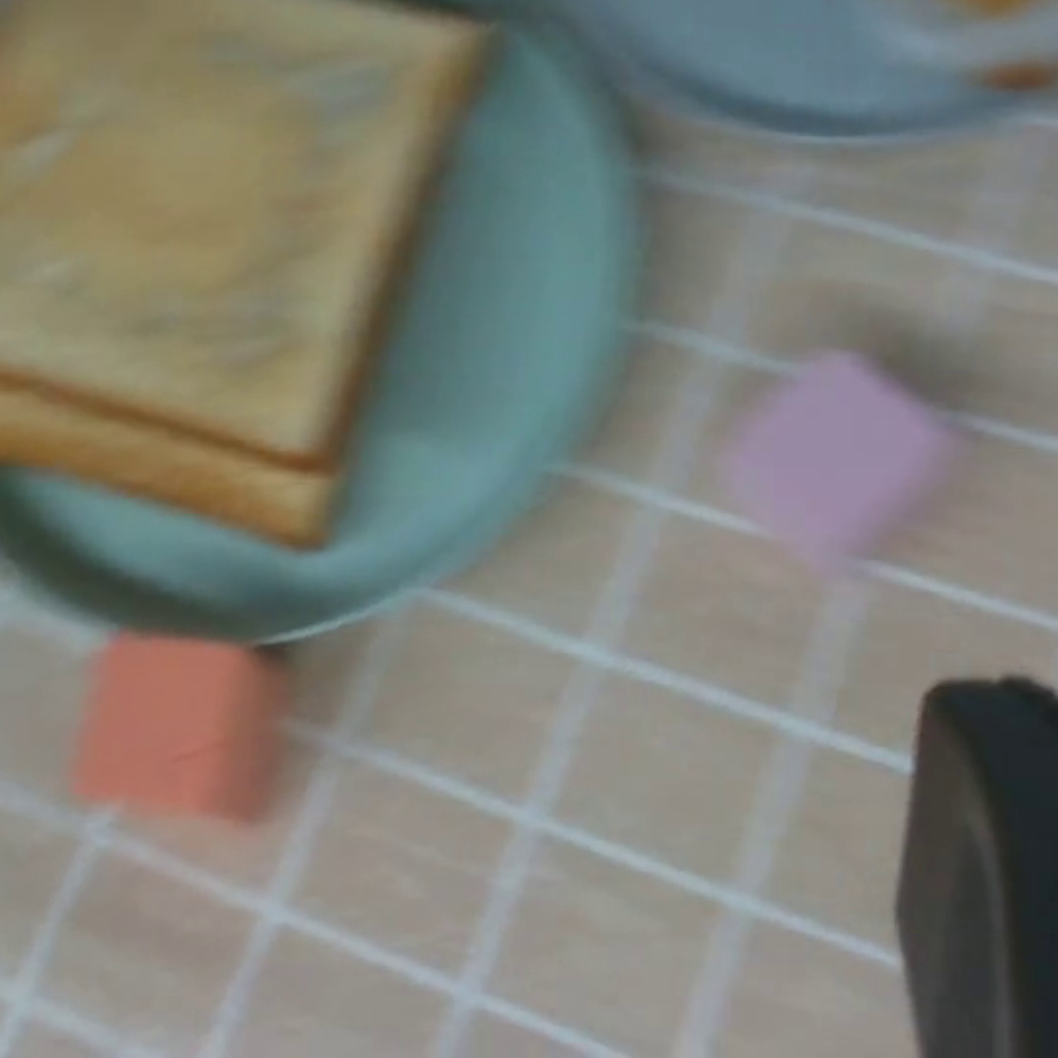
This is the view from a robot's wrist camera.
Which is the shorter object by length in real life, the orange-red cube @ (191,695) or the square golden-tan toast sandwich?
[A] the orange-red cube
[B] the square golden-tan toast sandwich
A
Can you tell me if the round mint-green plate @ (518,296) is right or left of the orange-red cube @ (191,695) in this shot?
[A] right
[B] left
A
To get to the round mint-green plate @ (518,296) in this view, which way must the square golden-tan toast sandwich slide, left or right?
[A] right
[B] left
A
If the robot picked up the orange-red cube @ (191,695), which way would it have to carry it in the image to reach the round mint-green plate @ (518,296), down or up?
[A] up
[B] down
A
